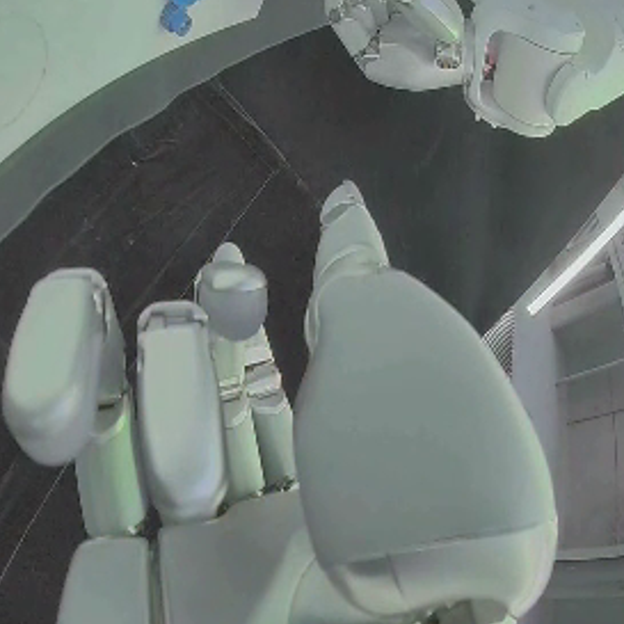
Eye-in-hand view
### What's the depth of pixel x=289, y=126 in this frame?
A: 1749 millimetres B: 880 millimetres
B

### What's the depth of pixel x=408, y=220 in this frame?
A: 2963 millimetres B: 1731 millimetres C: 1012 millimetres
C

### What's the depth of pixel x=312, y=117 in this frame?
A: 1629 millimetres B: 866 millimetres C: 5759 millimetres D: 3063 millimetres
B

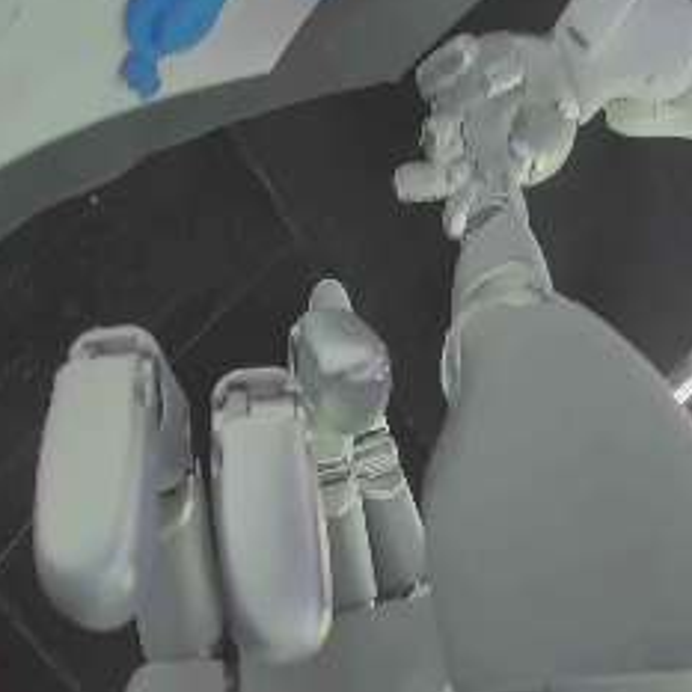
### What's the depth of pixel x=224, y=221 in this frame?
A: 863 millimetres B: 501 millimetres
A

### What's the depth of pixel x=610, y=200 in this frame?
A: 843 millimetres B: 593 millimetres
A

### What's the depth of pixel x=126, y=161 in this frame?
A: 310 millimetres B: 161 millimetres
A

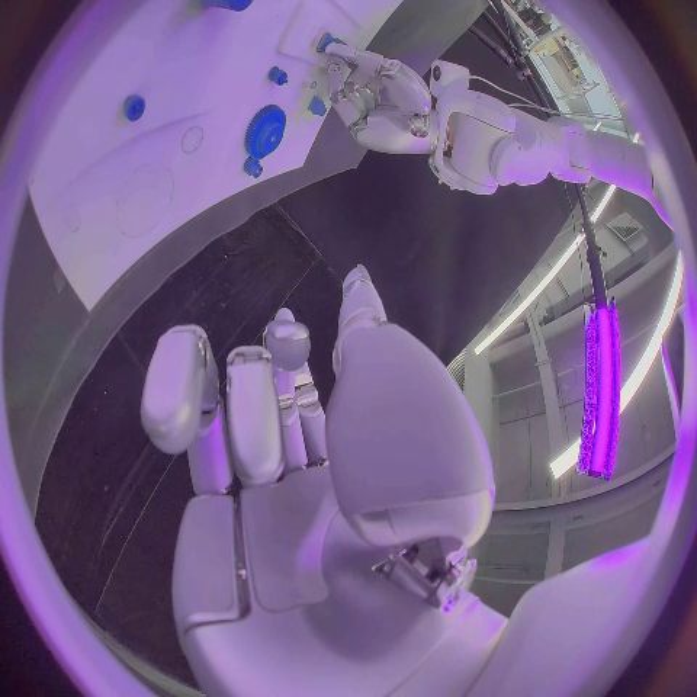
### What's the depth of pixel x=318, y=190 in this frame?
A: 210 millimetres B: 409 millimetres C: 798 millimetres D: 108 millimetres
C

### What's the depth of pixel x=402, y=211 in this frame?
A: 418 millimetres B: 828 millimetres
B

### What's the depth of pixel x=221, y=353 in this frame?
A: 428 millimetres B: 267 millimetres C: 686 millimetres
C

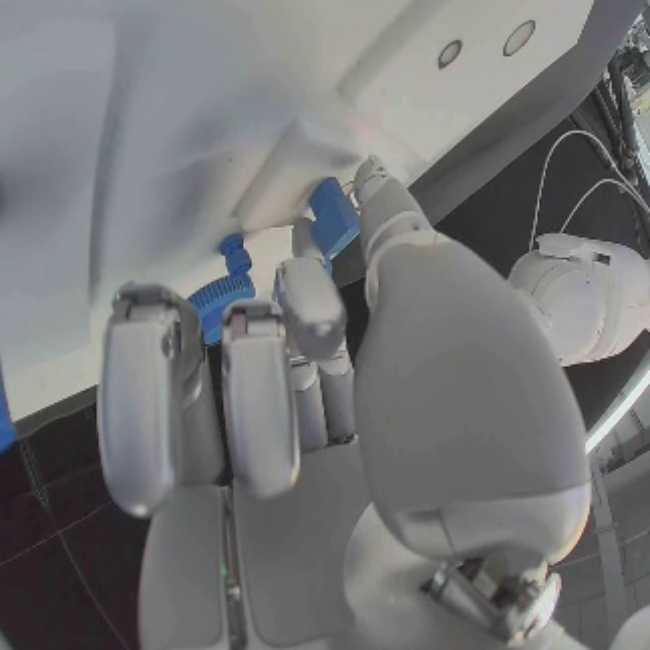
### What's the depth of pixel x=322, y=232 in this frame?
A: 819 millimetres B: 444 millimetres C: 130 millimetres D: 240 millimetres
C

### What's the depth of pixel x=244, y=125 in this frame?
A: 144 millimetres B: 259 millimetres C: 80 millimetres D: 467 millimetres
C

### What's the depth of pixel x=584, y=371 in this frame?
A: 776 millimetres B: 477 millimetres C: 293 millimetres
A

